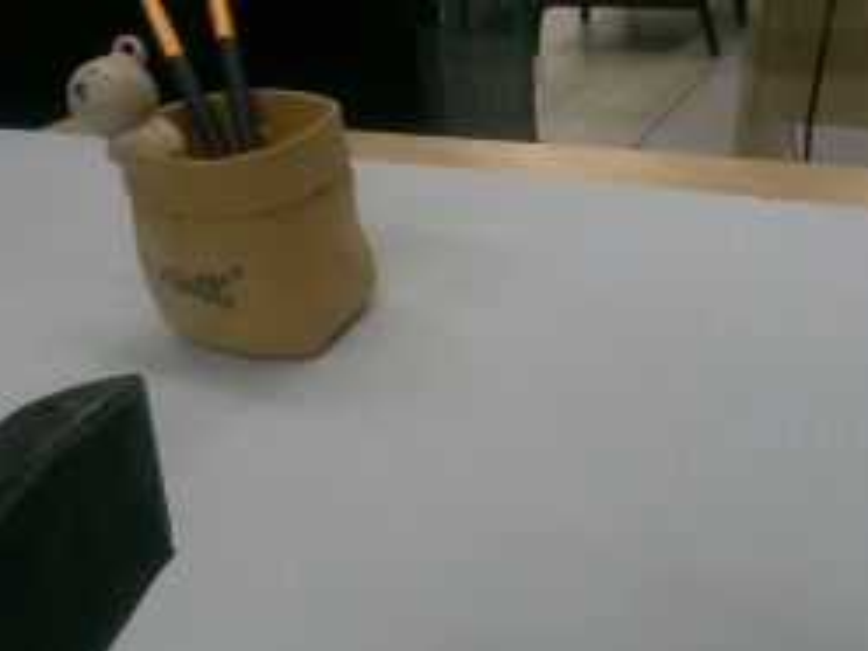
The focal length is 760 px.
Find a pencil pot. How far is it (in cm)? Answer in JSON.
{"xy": [253, 246], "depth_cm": 25.2}
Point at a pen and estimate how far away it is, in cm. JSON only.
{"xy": [201, 113], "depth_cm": 27.4}
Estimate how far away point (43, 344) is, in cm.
31.1
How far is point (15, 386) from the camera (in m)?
0.287
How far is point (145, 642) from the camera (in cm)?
18.7
